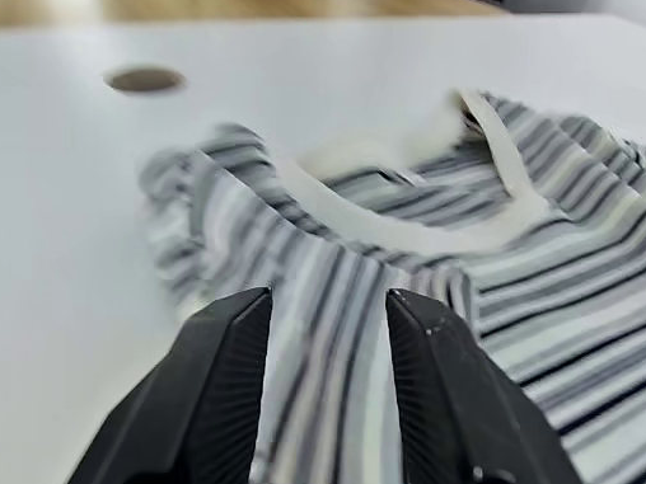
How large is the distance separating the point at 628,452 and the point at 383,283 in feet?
0.360

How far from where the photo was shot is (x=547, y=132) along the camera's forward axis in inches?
11.71

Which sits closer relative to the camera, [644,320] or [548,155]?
[644,320]

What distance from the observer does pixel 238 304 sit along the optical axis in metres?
0.084

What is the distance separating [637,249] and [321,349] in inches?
7.75

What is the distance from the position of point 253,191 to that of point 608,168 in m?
0.244

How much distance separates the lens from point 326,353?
0.470ft

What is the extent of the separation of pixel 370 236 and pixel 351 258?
2.0cm

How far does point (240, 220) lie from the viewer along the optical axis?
0.190m

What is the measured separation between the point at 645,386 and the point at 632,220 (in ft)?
0.394

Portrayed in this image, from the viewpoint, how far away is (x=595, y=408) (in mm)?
139

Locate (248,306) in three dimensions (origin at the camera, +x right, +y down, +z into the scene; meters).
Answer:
(-0.016, 0.014, 0.083)

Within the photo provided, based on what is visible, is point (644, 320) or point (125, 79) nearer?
point (644, 320)

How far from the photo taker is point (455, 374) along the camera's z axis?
60 millimetres

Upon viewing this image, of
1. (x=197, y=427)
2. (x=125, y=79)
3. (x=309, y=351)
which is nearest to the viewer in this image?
(x=197, y=427)

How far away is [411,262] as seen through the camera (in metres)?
0.185

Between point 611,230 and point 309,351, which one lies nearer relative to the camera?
point 309,351

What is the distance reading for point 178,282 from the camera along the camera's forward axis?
0.539 ft

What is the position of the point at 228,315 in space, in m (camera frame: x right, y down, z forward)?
(-0.019, 0.015, 0.078)

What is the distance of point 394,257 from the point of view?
186 millimetres

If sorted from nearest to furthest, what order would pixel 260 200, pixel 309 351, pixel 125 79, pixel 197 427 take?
pixel 197 427
pixel 309 351
pixel 260 200
pixel 125 79

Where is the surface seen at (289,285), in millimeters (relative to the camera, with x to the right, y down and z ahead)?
(-14, 19, 165)

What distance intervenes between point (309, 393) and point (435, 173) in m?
0.176
